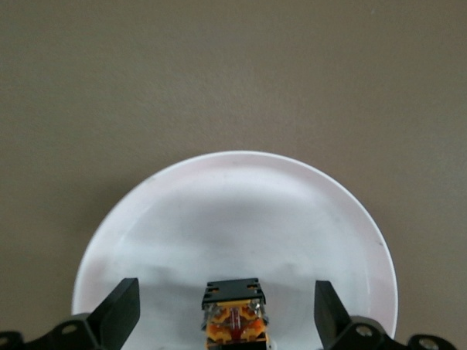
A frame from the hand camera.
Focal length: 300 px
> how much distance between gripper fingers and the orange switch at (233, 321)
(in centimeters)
around 1.7 centimeters
